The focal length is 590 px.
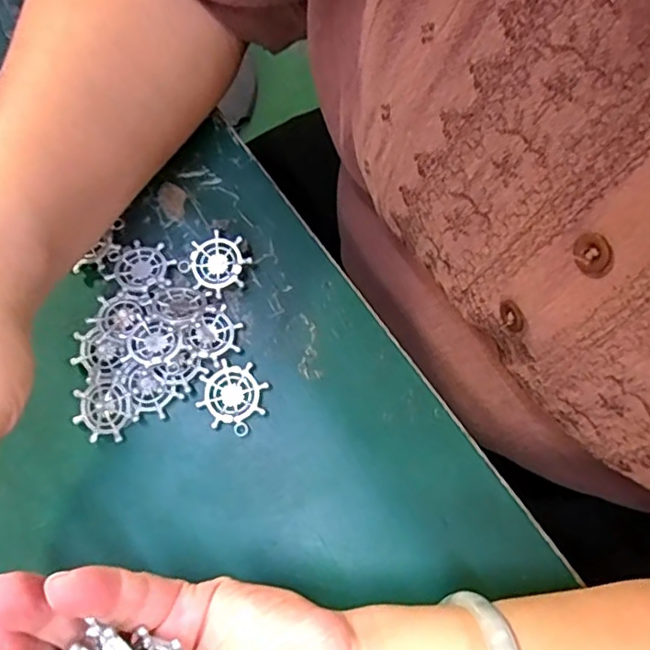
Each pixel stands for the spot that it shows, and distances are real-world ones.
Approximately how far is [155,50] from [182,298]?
0.359ft

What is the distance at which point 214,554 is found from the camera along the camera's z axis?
0.264 metres

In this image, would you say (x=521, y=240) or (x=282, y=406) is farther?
(x=282, y=406)

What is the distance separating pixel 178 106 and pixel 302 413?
15.5 cm

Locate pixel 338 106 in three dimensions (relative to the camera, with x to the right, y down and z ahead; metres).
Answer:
(0.006, -0.098, 0.267)

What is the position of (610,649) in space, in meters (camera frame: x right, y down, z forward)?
(0.097, 0.110, 0.202)

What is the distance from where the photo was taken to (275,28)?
0.306 metres

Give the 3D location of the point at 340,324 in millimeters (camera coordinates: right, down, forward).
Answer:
(7, 0, 290)

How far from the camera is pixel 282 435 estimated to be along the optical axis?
276mm

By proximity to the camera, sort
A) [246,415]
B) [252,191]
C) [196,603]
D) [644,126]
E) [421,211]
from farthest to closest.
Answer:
[252,191] → [246,415] → [421,211] → [196,603] → [644,126]

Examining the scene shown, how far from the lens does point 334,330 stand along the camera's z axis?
28.9 centimetres

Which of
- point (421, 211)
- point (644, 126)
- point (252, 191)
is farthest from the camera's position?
point (252, 191)

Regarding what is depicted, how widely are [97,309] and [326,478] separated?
13.7cm

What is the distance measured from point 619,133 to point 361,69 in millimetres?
103

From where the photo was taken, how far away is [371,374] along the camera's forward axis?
284mm

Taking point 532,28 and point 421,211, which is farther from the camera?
point 421,211

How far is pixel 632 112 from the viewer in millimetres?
176

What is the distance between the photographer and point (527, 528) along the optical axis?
26.3 centimetres

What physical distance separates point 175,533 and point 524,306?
0.588 ft

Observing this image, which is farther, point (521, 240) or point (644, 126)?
point (521, 240)

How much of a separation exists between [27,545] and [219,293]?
14.1 centimetres

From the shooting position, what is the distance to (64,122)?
0.236 metres

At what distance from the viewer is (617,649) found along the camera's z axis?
20.2 centimetres
